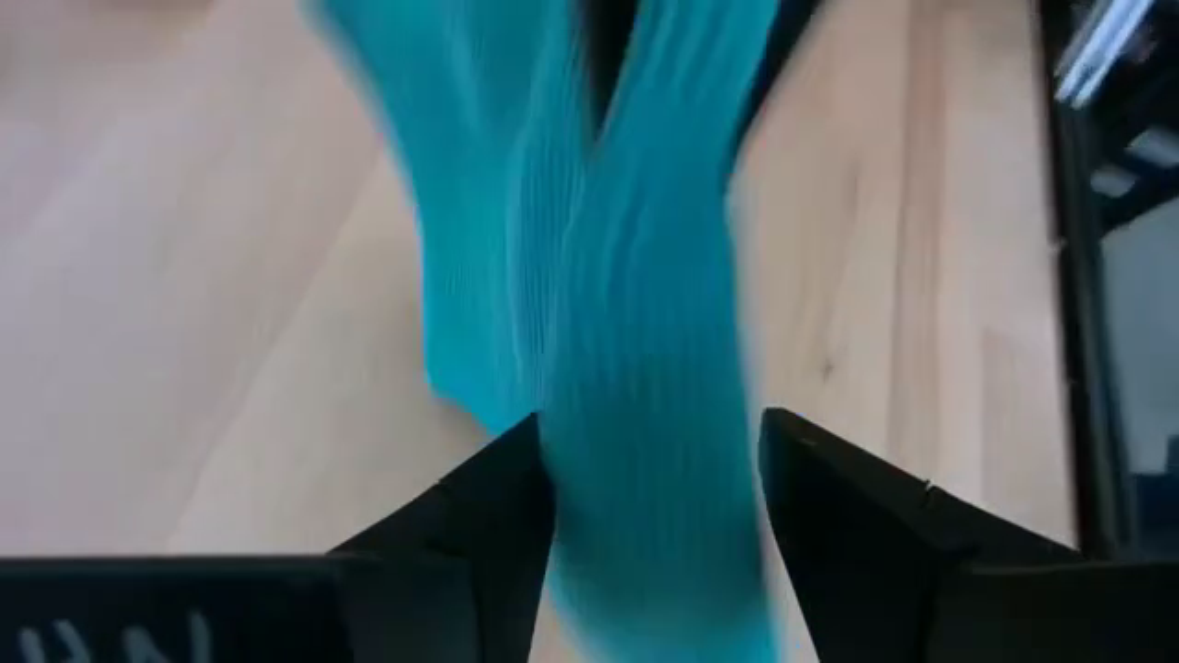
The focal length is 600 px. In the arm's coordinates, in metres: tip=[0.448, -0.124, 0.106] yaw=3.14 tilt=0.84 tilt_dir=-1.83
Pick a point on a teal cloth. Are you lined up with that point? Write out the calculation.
Teal cloth: at (579, 279)
Going straight down, the gripper lands at: (649, 441)
Error right in the image ≈ -0.022 m
Error up in the image ≈ 0.010 m
Image right, in the arm's axes = (cos(yaw), sin(yaw)) = (cos(3.14), sin(3.14)) = (-1.000, 0.002)
Image up, in the arm's axes = (-sin(yaw), cos(yaw)) = (-0.002, -1.000)
Move = error right · image right + error up · image up = -0.022 · (-1.000, 0.002) + 0.010 · (-0.002, -1.000) = (0.022, -0.010) m
Target = tip + move = (0.448, -0.124) + (0.022, -0.010) = (0.470, -0.134) m
Length of the move = √(0.022² + (-0.010)²) = 0.024 m
Lined up (within 0.02 m)? 0.024 ≥ 0.02, so no
